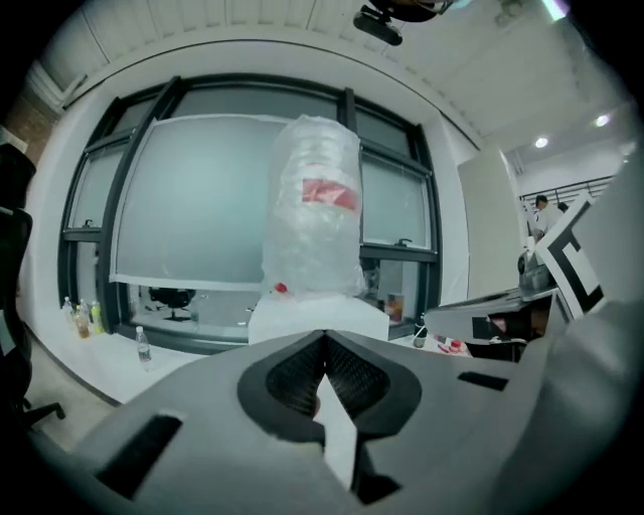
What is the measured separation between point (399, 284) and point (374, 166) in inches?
42.70

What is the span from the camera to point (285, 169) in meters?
0.319

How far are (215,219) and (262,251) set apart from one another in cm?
34.0

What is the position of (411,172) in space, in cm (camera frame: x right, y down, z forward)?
(81.0, -77.2, 116.1)

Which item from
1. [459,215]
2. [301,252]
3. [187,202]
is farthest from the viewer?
[459,215]

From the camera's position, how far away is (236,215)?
2.643 ft

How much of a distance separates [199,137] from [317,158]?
43.89 inches

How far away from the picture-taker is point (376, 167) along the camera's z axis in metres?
1.091

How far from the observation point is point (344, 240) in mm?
337

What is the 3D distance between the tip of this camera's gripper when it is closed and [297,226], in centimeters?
22.9

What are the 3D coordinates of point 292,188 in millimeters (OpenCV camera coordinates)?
(-64, -149, 310)

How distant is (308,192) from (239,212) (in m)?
0.689

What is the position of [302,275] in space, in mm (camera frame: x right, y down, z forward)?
(-42, 38, 319)

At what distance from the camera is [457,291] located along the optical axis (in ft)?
3.128

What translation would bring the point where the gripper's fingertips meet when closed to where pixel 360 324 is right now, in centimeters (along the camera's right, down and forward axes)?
(7.0, 8.3, 17.7)

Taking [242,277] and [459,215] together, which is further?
[459,215]

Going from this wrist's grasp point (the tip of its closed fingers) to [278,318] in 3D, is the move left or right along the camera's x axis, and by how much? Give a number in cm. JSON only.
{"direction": "left", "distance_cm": 8.9}

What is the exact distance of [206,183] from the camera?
747 mm

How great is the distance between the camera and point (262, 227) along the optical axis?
0.848 metres

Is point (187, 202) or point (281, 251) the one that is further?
point (187, 202)

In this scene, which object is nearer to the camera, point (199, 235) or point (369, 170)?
point (199, 235)

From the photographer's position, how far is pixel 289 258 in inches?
12.35

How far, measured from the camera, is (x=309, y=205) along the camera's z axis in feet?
0.997

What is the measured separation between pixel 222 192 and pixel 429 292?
1790 mm

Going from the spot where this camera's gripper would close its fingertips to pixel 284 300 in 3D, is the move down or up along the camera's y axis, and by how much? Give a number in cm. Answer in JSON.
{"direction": "down", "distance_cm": 4.6}

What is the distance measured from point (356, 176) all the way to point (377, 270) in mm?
1018

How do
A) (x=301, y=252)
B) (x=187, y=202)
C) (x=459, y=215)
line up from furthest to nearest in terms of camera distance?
(x=459, y=215) > (x=187, y=202) > (x=301, y=252)
